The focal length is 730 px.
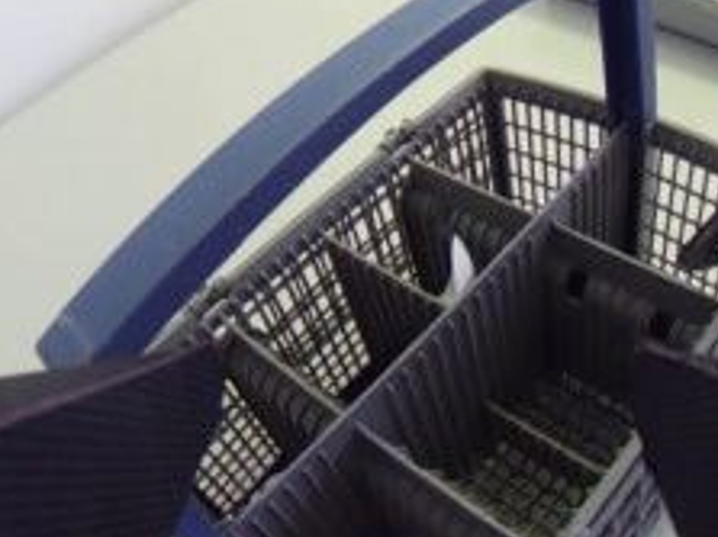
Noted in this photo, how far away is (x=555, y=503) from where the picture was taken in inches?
10.35

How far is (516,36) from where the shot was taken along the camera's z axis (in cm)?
53.1

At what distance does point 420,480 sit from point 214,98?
430 millimetres

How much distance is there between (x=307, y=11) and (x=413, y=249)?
0.394m

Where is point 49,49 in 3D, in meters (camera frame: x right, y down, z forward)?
(-0.304, -0.203, 0.642)

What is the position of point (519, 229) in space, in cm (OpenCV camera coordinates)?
(5.9, -1.4, 26.5)

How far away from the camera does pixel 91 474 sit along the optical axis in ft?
0.241

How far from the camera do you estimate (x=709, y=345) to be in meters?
0.198

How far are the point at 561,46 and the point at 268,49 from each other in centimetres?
24.5

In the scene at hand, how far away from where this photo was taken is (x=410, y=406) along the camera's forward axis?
233 millimetres

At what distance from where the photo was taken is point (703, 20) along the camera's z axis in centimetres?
45.6

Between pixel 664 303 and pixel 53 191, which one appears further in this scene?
pixel 53 191

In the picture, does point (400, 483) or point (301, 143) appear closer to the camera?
point (301, 143)

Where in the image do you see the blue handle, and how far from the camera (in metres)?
[359, 101], 0.149 metres

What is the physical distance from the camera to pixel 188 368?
9.7cm

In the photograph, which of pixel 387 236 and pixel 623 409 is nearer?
pixel 623 409

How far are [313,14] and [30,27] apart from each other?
27.4 cm

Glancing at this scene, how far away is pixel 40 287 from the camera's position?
0.462 m
